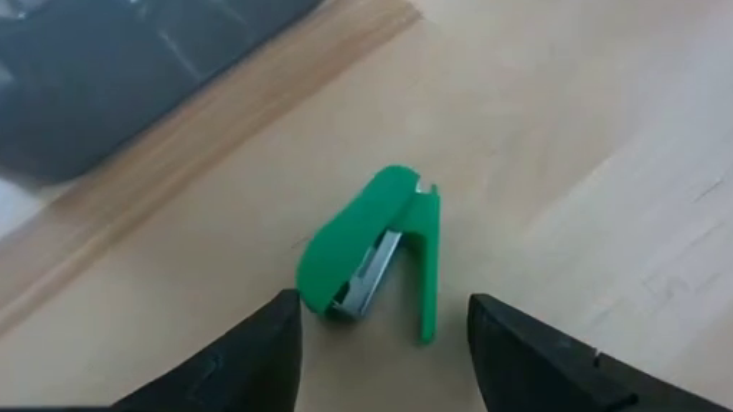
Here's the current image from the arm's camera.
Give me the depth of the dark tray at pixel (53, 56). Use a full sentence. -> Seen from the camera, the dark tray at pixel (53, 56) lies at a depth of 14.0 cm.
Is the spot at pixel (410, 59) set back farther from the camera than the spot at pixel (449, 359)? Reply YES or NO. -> YES
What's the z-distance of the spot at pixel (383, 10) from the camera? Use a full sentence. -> The photo places the spot at pixel (383, 10) at a depth of 14.5 cm.
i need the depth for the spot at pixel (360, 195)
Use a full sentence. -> The range from the camera to the spot at pixel (360, 195) is 11.7 cm.
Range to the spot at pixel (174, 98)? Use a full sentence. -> The range from the camera to the spot at pixel (174, 98) is 13.3 cm.
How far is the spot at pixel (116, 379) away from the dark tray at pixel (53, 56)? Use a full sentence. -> The spot at pixel (116, 379) and the dark tray at pixel (53, 56) are 10.0 cm apart.
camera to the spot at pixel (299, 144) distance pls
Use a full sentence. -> The spot at pixel (299, 144) has a depth from the camera of 13.1 cm.
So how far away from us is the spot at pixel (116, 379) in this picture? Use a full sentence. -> The range from the camera to the spot at pixel (116, 379) is 11.0 cm.
